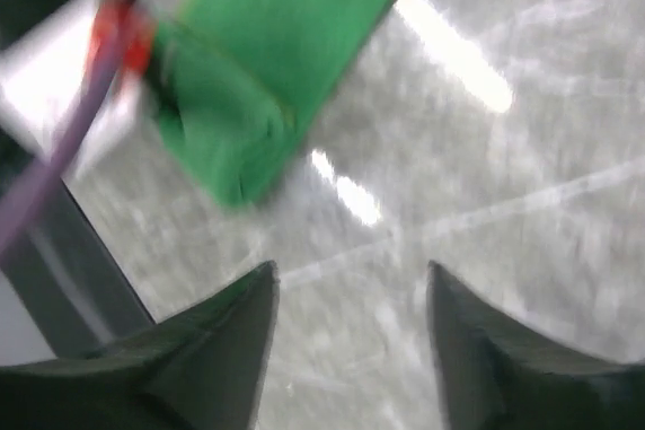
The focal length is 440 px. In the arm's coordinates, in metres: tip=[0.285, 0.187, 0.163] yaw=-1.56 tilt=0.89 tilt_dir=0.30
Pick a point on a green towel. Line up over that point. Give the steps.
Green towel: at (275, 23)
Going straight down, the gripper lands at: (438, 238)
Gap right in the picture ≈ -0.117 m
Gap up in the picture ≈ 0.152 m
Picture right, in the arm's axes = (cos(yaw), sin(yaw)) = (cos(-1.56), sin(-1.56)) = (0.011, -1.000)
Picture up, in the arm's axes = (-sin(yaw), cos(yaw)) = (1.000, 0.011)
Move = gap right × picture right + gap up × picture up = -0.117 × (0.011, -1.000) + 0.152 × (1.000, 0.011) = (0.151, 0.119) m
New position = tip + move = (0.285, 0.187) + (0.151, 0.119) = (0.436, 0.306) m
Length of the move = √(0.151² + 0.119²) = 0.192 m
Already lined up (within 0.02 m)? 0.192 ≥ 0.02, so no
